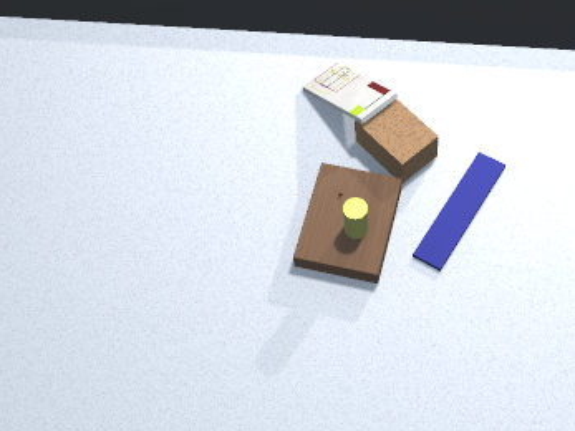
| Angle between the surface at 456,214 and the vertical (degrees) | 90 |
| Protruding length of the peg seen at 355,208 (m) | 0.04 |
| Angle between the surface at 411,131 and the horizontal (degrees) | 0 |
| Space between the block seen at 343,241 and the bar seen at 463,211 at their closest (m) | 0.03 |
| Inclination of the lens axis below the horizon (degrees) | 61 |
